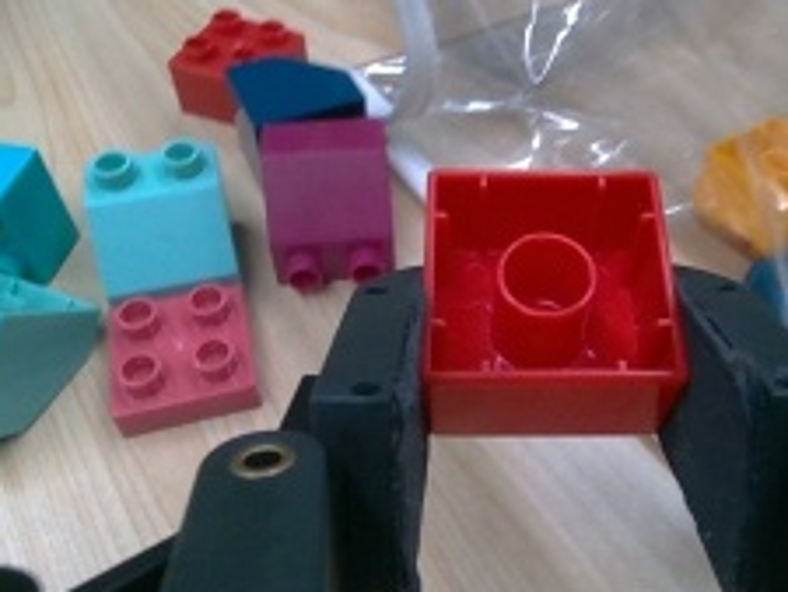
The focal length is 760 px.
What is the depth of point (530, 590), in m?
0.156
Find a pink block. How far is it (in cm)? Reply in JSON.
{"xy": [327, 173], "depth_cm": 19.1}
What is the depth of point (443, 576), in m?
0.157
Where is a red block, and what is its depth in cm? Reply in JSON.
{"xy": [232, 40], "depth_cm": 24.1}
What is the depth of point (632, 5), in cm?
30.5
